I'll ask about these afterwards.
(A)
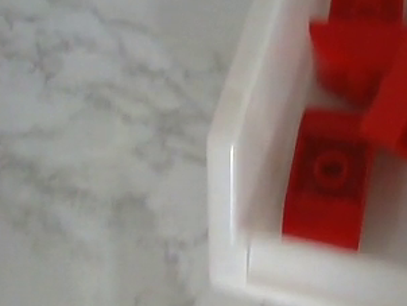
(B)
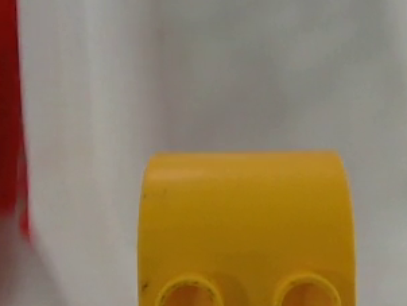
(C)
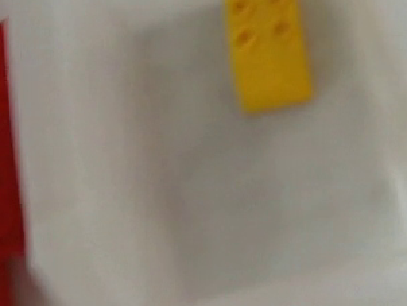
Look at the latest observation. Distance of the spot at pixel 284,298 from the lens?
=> Approximately 16.9 centimeters.
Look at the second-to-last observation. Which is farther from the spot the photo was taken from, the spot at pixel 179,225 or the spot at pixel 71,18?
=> The spot at pixel 71,18.
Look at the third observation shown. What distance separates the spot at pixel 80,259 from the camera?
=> Approximately 16.3 centimeters.
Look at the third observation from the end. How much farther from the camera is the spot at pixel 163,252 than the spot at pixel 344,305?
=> Approximately 6.1 centimeters.
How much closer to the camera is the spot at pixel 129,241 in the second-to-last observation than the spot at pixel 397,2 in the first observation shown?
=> 9.1 centimeters.
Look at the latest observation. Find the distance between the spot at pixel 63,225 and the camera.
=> Approximately 16.5 centimeters.
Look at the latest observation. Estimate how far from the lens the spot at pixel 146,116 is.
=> Approximately 25.5 centimeters.
